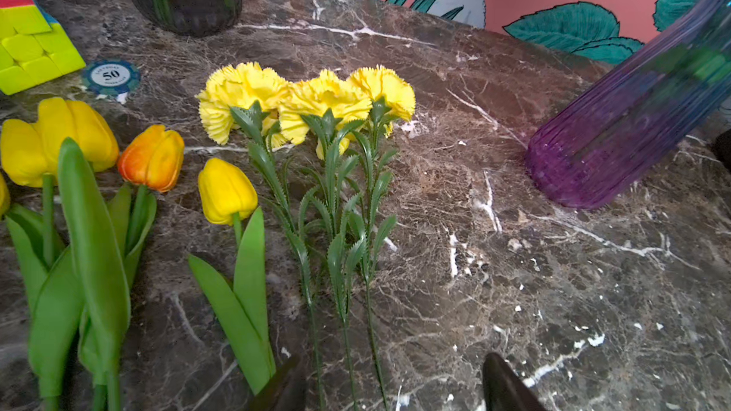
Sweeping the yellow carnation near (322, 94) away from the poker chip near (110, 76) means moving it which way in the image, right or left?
Right.
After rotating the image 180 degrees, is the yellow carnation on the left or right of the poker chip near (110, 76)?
Left.
